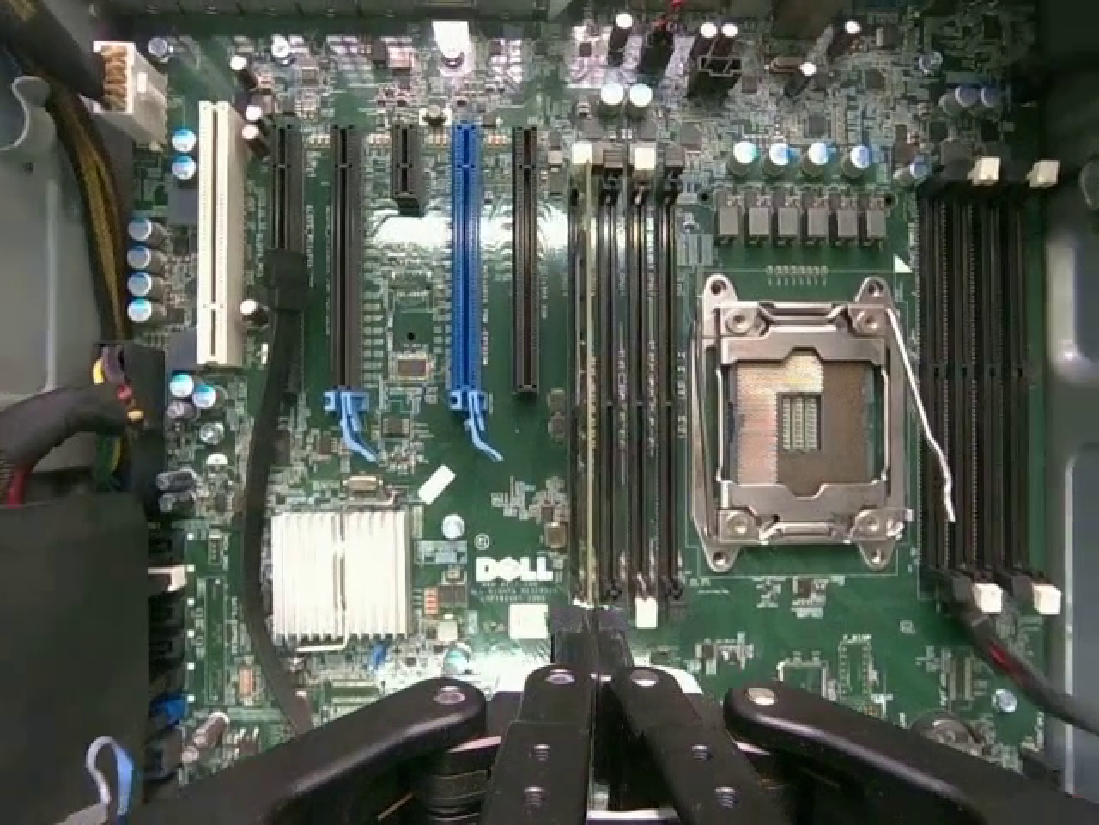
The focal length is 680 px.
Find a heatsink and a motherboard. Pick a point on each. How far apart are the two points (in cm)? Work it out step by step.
Heatsink: at (340, 576), depth ≈ 22.5 cm
Motherboard: at (431, 342), depth ≈ 23.4 cm
Difference across the image ≈ 8.4 cm
Depth difference = 23.4 − 22.5 = 0.9 cm
Straight-line distance = √(difference across the image² + depth difference²) = √(8.4² + 0.9²) = 8.4 cm
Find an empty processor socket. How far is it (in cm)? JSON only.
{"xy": [799, 421], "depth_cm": 23.6}
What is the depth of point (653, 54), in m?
0.230
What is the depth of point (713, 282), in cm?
23.7
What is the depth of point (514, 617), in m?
0.234
